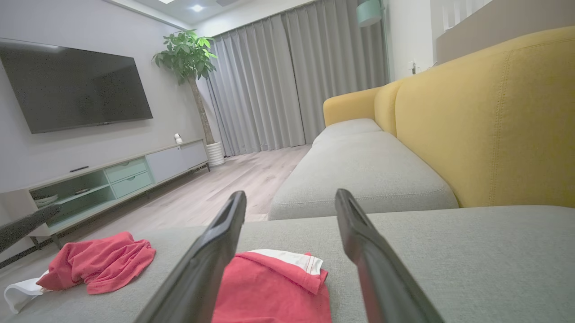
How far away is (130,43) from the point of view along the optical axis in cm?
258.9

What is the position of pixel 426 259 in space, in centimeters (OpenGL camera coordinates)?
(18.9, -11.0, -29.8)

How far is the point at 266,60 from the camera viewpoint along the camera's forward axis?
364.5 cm

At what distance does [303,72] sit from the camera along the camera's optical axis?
11.729ft

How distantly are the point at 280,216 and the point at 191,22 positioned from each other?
13.730 ft

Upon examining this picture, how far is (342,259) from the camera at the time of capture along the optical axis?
0.330 m

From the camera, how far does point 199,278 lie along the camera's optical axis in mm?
67

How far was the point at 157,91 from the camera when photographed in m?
2.937

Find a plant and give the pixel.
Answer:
(186, 49)

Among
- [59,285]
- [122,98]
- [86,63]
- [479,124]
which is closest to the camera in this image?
[59,285]

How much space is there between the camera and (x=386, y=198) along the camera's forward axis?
62.3 centimetres

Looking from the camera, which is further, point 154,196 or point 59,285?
point 154,196

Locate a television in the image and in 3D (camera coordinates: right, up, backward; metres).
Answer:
(76, 85), at (-1.944, 0.868, -1.947)

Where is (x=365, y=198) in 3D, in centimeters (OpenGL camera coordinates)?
(22.6, -5.6, -64.0)

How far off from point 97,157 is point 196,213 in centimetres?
133.9

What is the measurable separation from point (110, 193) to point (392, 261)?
2.492 meters

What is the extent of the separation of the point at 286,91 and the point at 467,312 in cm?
388.0

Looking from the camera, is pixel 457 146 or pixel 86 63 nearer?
pixel 457 146

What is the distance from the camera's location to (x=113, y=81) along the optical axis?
2292 mm

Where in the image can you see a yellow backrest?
(494, 126)
